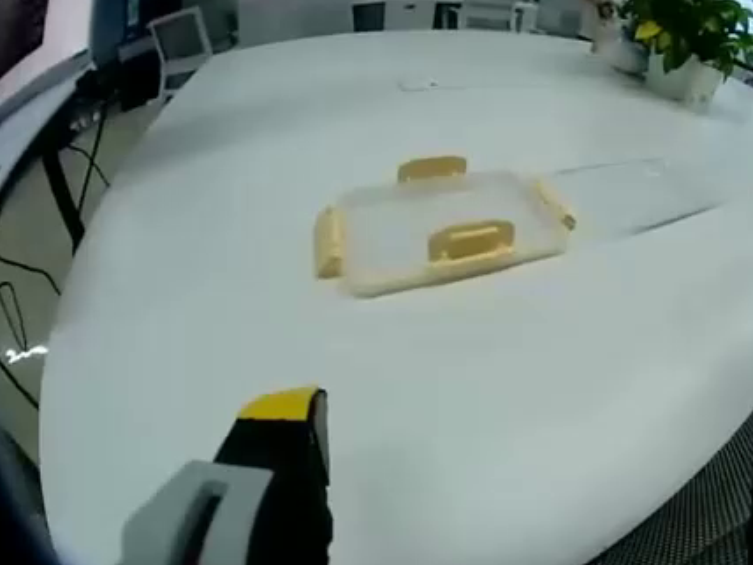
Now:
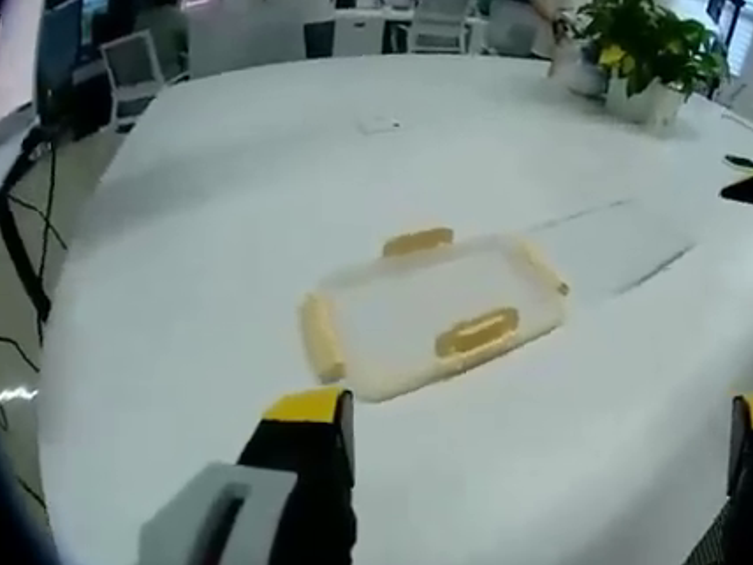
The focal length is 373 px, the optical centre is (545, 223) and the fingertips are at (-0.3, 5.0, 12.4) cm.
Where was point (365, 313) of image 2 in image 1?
[373, 226]
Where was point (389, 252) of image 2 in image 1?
[403, 176]
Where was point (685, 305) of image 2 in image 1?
[698, 256]
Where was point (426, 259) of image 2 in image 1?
[438, 187]
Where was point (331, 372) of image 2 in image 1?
[328, 265]
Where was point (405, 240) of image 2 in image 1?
[418, 164]
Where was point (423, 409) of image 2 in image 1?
[411, 308]
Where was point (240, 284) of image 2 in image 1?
[265, 202]
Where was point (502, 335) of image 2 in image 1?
[497, 248]
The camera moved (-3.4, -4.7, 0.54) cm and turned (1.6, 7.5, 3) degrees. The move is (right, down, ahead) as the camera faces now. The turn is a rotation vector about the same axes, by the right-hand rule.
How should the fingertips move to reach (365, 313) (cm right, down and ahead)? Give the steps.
Same point in image 1: (373, 226)
Lens distortion: too large to triangulate
Estimated depth: about 24.0 cm
Right of the camera: about -13.0 cm
Down from the camera: about 6.4 cm
Offset = (right, down, depth) - fingertips = (-13.0, 6.4, 24.0) - (-0.3, 5.0, 12.4) = (-12.7, 1.4, 11.6) cm
Between the fingers? no
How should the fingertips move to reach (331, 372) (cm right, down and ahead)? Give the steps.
Same point in image 1: (328, 265)
Lens distortion: too large to triangulate
Estimated depth: about 18.5 cm
Right of the camera: about -12.9 cm
Down from the camera: about 9.0 cm
Offset = (right, down, depth) - fingertips = (-12.9, 9.0, 18.5) - (-0.3, 5.0, 12.4) = (-12.6, 4.0, 6.1) cm
Between the fingers? no
